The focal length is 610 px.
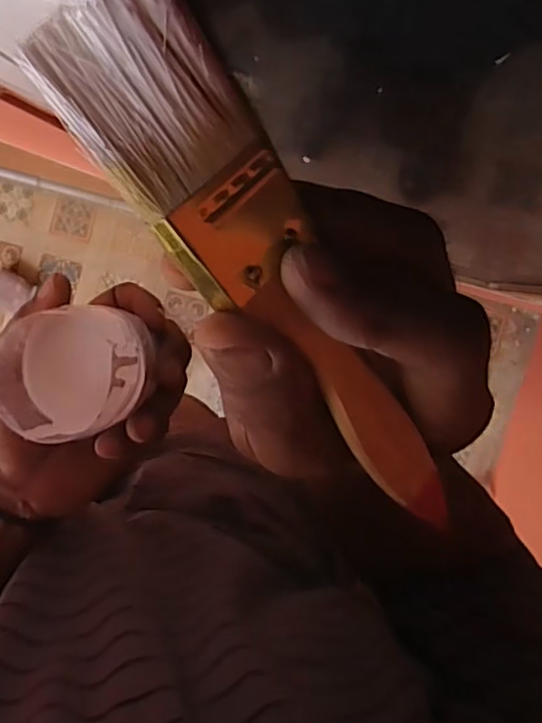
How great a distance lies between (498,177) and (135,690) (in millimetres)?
1267

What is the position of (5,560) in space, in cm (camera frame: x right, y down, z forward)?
(-14.8, 10.6, 35.8)

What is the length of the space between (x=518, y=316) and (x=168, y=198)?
1.37 m

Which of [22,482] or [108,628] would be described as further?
[22,482]

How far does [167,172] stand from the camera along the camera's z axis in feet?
0.40

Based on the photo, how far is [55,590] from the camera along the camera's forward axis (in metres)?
0.33

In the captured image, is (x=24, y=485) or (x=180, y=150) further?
(x=24, y=485)

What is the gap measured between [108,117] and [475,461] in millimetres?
1437

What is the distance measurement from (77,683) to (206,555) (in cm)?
10.2

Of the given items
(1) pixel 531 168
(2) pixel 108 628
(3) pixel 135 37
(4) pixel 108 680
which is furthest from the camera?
(1) pixel 531 168

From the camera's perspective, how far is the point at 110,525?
42.0 cm

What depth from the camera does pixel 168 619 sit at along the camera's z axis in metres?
0.31

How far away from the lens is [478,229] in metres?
1.34

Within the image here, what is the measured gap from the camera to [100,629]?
12.07 inches

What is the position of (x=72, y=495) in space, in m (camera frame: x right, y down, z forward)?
(-0.119, 0.076, 0.378)

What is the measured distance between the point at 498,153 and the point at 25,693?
1316 millimetres

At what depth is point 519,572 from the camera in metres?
0.36

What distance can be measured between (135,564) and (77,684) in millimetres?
84

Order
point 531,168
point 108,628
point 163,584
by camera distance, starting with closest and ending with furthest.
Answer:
point 108,628
point 163,584
point 531,168

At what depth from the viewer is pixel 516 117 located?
1.23 metres

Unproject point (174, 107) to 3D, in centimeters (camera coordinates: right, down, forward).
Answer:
(-2.0, -5.2, 11.6)

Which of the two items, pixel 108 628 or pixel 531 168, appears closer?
pixel 108 628

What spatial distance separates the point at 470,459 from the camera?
4.747 ft
